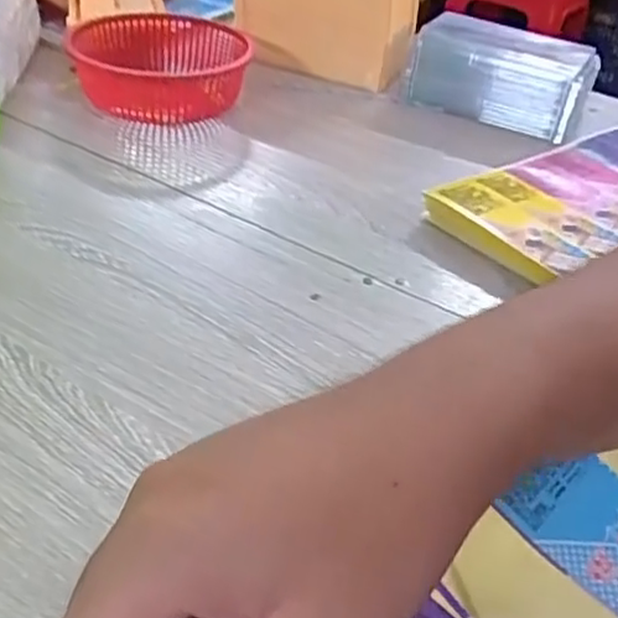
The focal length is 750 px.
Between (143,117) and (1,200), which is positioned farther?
(143,117)

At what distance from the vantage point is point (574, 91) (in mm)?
570

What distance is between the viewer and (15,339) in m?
0.342

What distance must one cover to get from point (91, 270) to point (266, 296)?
94mm

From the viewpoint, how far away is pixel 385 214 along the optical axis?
47.3cm

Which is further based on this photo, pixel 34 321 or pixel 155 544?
pixel 34 321

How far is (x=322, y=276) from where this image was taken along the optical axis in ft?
1.337

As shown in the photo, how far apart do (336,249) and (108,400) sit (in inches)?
6.60

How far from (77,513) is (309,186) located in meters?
0.282

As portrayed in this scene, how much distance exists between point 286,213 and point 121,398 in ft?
0.593

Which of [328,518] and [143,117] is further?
[143,117]

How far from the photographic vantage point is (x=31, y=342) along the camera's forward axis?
342 mm

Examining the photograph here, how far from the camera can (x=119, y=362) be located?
1.112 ft

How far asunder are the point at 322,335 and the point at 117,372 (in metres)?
0.100

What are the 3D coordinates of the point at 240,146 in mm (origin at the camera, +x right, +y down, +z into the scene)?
(-48, -115, 533)

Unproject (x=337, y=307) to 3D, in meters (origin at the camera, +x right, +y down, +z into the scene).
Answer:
(0.015, -0.001, 0.388)

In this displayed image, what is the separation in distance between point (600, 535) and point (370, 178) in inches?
11.90

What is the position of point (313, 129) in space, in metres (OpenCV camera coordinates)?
(0.004, -0.134, 0.565)

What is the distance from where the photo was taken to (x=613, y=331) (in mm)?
221

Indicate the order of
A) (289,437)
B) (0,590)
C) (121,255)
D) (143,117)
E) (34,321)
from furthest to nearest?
(143,117)
(121,255)
(34,321)
(0,590)
(289,437)

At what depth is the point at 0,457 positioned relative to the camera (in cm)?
28.8

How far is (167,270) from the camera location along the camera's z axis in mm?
400

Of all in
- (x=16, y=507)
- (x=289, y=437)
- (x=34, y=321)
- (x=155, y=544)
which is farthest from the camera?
(x=34, y=321)
